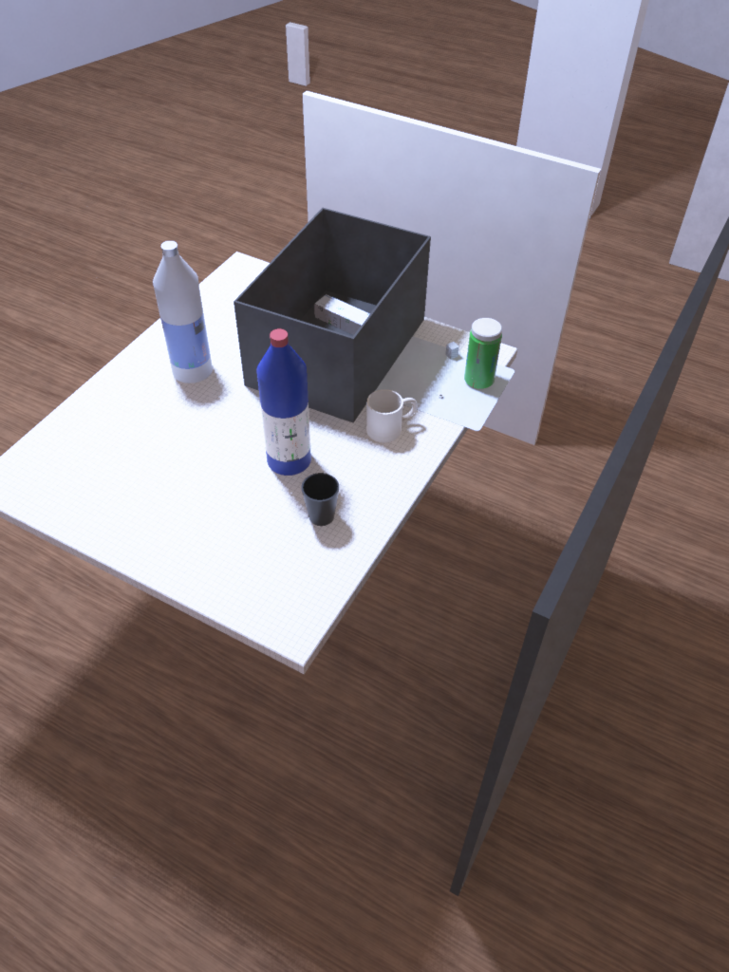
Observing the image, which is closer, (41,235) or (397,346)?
(397,346)

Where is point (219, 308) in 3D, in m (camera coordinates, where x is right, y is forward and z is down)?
(-0.340, 1.980, -0.416)

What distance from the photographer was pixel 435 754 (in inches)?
76.00

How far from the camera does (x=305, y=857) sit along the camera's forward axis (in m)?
1.78

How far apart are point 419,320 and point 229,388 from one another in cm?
46.4

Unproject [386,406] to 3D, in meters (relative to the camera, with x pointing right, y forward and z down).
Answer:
(0.045, 1.718, -0.161)

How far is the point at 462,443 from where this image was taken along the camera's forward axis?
8.461 ft

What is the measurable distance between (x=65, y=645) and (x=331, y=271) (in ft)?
3.70

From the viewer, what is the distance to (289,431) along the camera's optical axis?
5.079 ft

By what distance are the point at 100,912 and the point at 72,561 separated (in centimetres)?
90.7

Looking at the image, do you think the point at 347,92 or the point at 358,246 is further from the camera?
the point at 347,92

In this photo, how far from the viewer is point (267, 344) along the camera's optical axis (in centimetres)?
168.3

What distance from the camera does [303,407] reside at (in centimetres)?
152.8

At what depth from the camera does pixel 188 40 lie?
4533 mm

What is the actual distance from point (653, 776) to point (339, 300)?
1295 millimetres

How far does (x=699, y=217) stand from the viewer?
119.62 inches

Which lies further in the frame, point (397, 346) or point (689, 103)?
point (689, 103)
